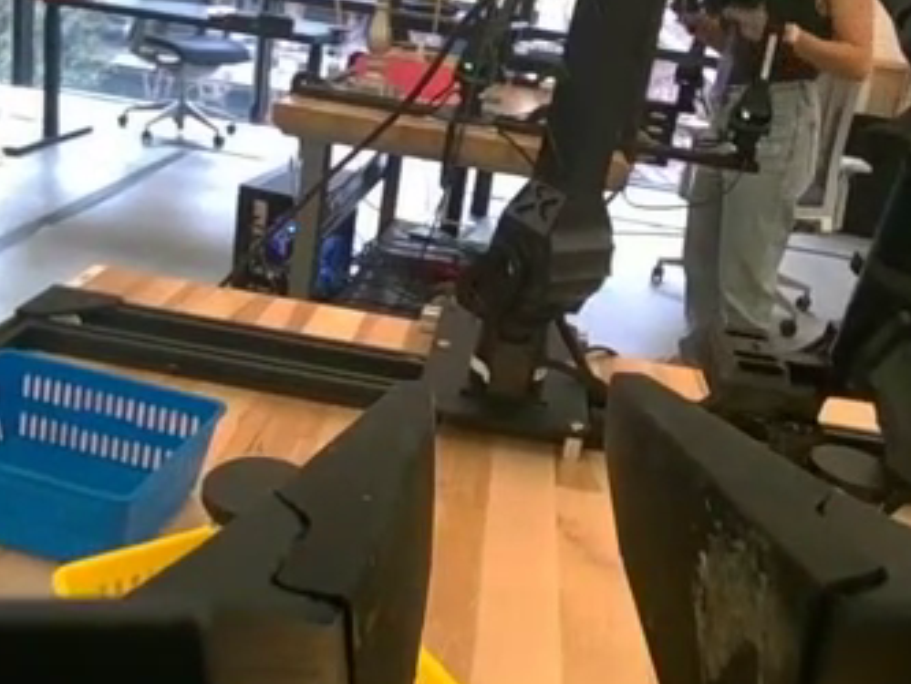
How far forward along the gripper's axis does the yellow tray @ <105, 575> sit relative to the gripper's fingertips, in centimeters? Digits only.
20.8
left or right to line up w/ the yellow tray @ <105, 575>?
left
